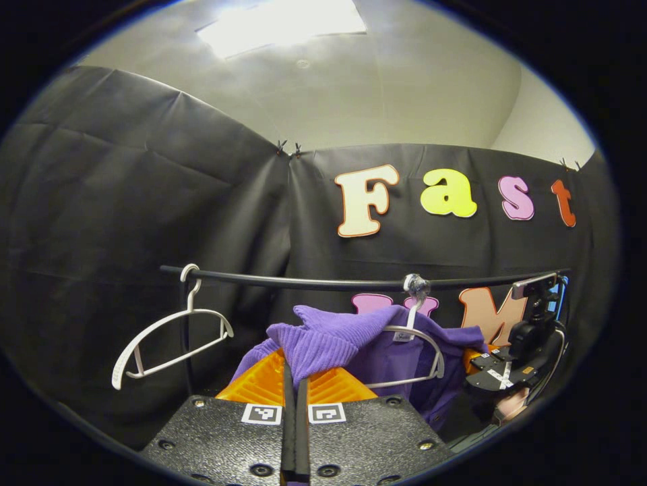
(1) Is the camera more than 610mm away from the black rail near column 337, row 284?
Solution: No
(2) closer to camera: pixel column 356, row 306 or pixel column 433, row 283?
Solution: Pixel column 433, row 283
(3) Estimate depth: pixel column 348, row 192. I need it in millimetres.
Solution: 925mm
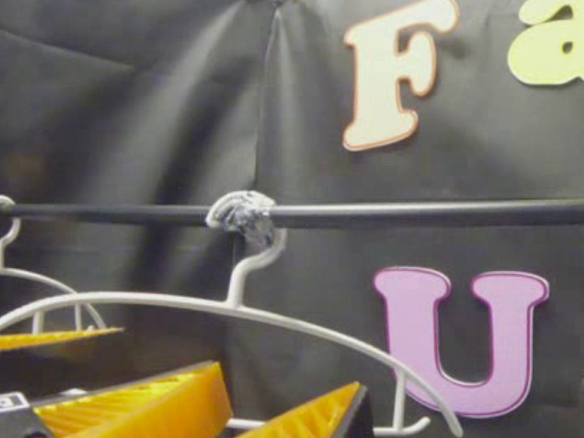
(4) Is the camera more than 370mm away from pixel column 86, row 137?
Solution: Yes
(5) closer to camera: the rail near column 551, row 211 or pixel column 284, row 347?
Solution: The rail near column 551, row 211
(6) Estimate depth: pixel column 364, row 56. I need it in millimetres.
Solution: 898mm
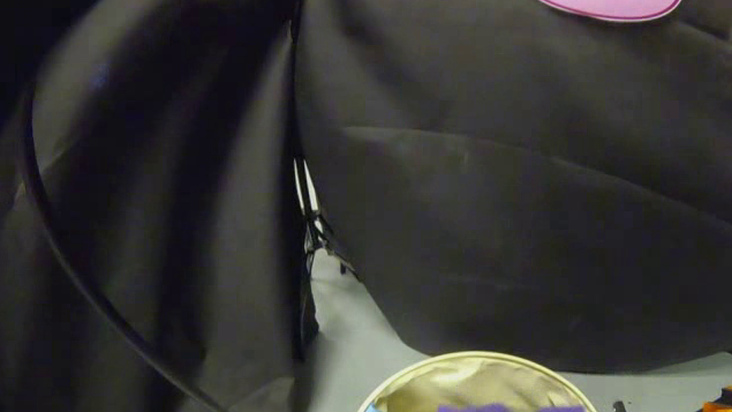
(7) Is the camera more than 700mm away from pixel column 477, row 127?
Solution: No
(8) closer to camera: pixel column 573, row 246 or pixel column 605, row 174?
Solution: Pixel column 605, row 174
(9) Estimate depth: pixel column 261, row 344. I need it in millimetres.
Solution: 659mm
